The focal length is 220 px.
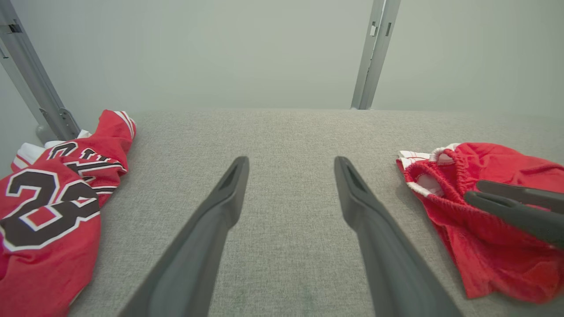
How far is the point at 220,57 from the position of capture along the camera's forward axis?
2.056 feet

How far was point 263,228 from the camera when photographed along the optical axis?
0.198 meters

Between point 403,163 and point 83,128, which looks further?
point 83,128

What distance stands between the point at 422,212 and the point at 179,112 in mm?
404

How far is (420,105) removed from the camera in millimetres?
741

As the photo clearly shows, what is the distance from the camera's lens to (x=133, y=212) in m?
0.210

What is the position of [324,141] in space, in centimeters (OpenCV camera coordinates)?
(6.2, -1.5, 31.2)

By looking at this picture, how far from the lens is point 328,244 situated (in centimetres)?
18.7

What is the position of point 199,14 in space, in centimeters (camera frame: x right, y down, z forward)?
(-22.0, -36.8, 56.2)

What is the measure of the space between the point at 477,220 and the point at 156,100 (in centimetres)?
80.4

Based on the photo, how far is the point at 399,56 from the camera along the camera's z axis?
0.647 meters

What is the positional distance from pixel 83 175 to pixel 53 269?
0.094 metres

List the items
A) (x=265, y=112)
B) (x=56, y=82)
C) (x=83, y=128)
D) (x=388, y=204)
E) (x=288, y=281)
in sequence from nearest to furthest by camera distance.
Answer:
(x=288, y=281)
(x=388, y=204)
(x=265, y=112)
(x=56, y=82)
(x=83, y=128)

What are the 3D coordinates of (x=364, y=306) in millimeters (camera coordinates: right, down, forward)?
(59, 112, 153)

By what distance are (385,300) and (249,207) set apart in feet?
0.561

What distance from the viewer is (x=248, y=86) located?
679mm

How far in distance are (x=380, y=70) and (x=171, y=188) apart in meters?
0.682

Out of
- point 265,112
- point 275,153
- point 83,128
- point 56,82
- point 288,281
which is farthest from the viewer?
point 83,128

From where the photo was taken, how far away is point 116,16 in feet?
1.808

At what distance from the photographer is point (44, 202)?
0.169m

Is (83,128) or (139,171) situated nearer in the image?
(139,171)

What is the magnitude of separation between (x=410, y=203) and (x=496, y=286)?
0.090 m

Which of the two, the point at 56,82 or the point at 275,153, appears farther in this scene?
the point at 56,82
